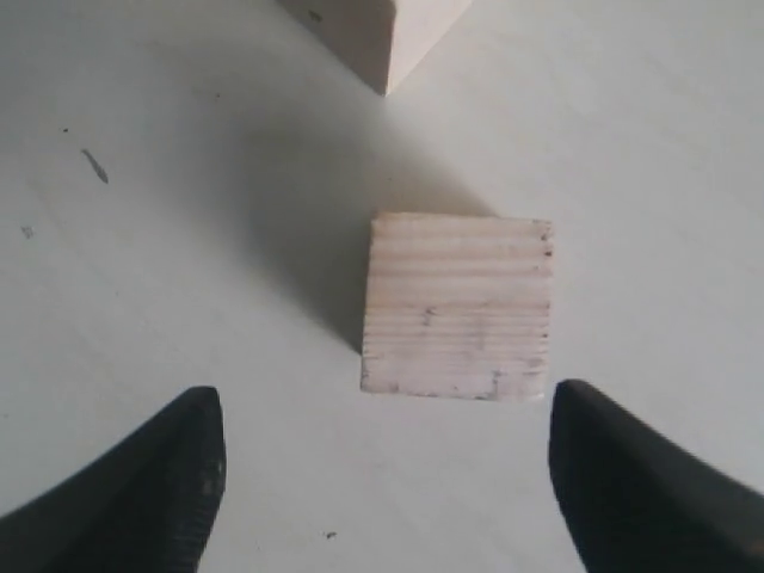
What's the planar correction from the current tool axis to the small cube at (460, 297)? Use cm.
right: 2.1, then up: 0.9

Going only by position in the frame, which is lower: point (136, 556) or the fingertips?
Point (136, 556)

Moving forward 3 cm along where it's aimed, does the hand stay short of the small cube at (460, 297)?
Yes

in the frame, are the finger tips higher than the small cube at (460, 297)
No

